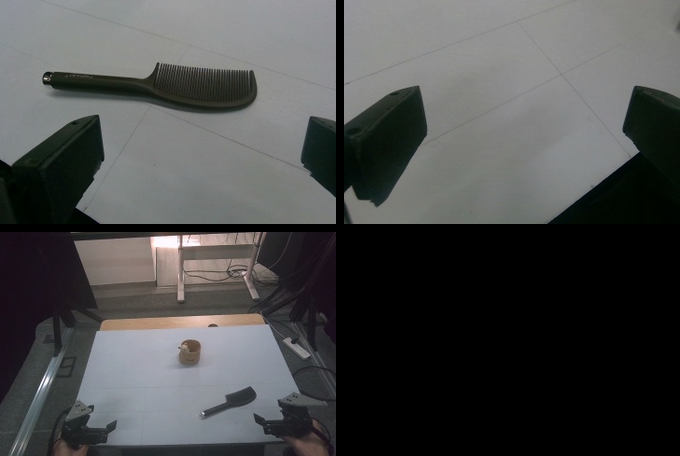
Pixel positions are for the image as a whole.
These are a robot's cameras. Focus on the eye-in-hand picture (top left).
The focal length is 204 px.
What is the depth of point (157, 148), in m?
0.186
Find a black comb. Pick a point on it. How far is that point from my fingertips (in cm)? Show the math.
Where the fingertips would meet: at (198, 123), depth ≈ 11.2 cm
Black comb: at (172, 86), depth ≈ 20.9 cm
Forward = object depth − fingertip depth = 20.9 − 11.2 = 9.7 cm
Right of the fingertips ≈ -1.9 cm
Down from the fingertips ≈ -3.3 cm
Distance = √(forward² + right² + down²) = √(9.7² + (-1.9)² + (-3.3)²) = 10.4 cm
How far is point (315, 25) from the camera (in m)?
0.245
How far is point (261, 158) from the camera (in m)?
0.176
